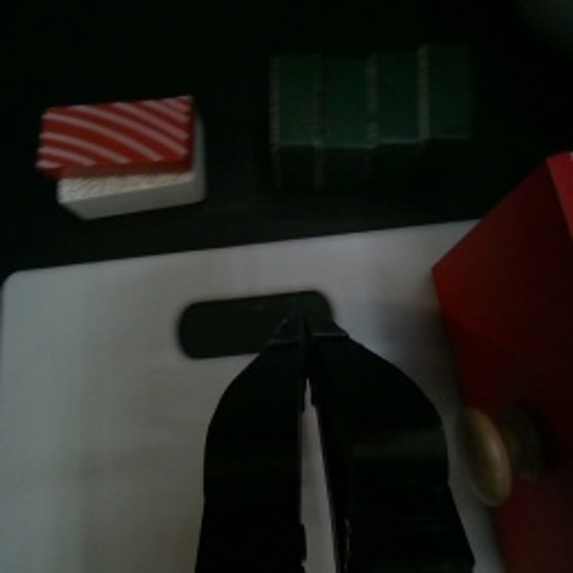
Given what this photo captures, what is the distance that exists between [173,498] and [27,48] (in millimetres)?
234

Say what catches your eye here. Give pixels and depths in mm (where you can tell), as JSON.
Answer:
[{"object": "red-striped block", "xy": [121, 139], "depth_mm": 174}, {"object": "pale round knob", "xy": [495, 451]}, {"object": "dark green block", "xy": [372, 101], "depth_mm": 165}, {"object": "white sheet", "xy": [113, 426], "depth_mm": 177}]

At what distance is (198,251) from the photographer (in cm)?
19.2

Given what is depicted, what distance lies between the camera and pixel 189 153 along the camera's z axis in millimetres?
175

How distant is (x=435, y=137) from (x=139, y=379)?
17.0 cm

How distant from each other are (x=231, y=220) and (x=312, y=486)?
111 mm

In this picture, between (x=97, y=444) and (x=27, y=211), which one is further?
(x=27, y=211)

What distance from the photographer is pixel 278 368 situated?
3.81 inches

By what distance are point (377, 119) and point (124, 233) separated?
0.468 feet

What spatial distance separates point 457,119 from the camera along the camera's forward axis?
0.531ft

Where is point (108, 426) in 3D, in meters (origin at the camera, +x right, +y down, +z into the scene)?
(-0.090, 0.053, 0.177)

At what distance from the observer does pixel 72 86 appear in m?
0.22

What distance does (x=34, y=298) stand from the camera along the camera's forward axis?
0.19 metres

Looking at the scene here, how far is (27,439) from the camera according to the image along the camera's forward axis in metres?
0.18

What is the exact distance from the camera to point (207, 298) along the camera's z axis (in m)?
0.19

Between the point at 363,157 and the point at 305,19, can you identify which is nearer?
the point at 363,157

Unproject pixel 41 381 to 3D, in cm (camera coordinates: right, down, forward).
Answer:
(-12.9, 3.7, 18.4)
